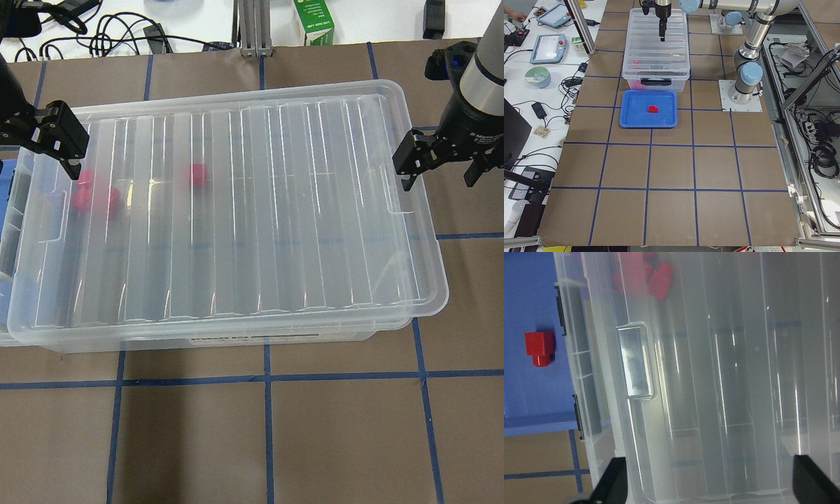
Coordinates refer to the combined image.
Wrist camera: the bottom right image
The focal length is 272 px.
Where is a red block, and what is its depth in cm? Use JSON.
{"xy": [540, 346], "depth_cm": 43.5}
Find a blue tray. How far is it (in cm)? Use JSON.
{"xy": [521, 292], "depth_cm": 45.0}
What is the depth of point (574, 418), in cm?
46.3
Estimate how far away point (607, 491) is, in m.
0.113
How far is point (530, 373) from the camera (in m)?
0.471
